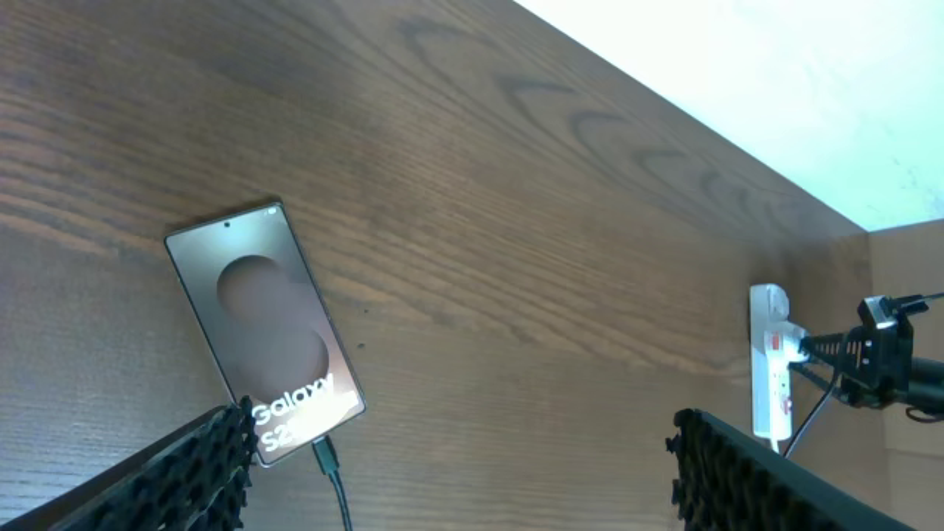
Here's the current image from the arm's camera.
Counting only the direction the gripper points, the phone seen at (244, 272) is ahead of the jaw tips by 8.4 inches.
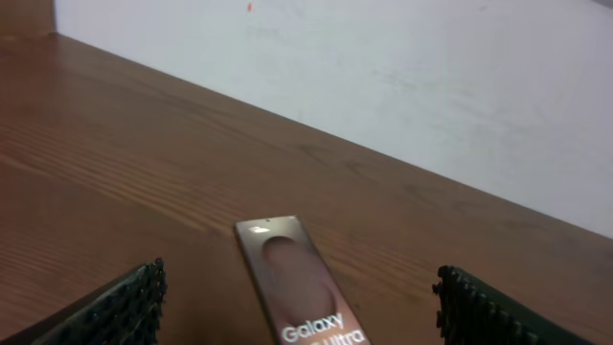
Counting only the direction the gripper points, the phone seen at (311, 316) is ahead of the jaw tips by 4.5 inches.
